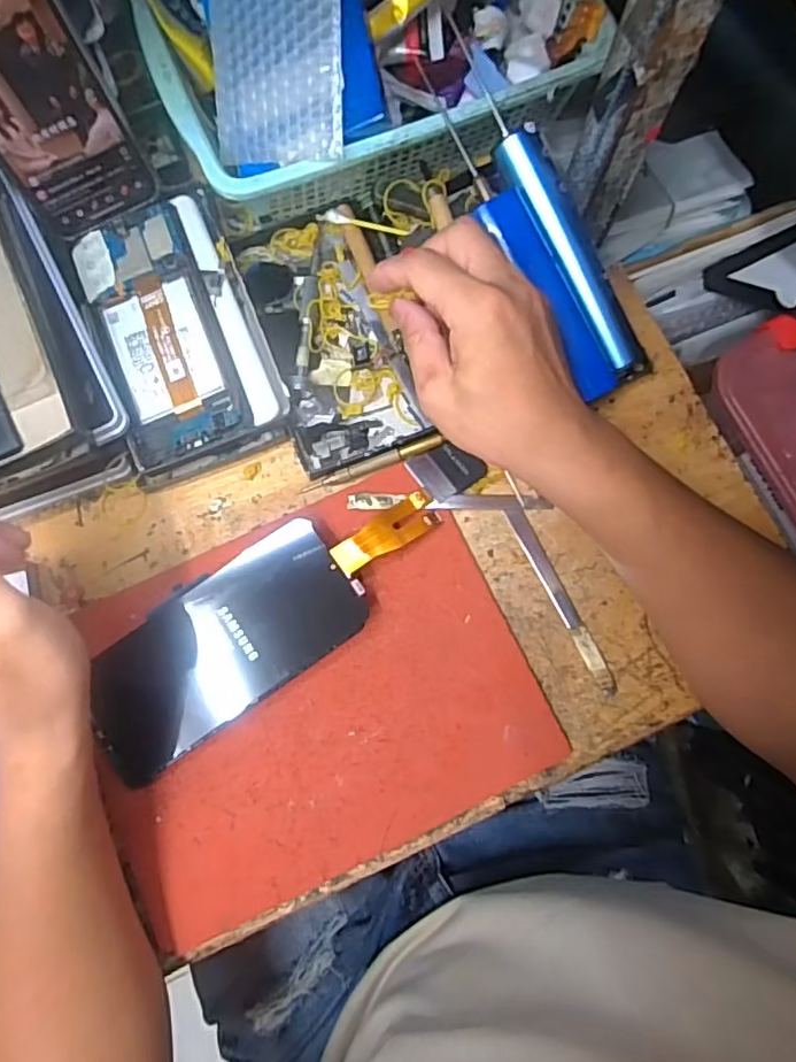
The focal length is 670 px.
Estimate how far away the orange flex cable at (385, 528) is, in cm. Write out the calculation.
Opposite edges: (332, 559), (430, 501)
Actual size ≈ 7.0 cm
Size in the image = √((430 − 332)² + (559 − 501)²) = 114 px
Distance from the camera = focal length × actual size / size in the image = 670 × 7.0 / 114 = 41.1 cm
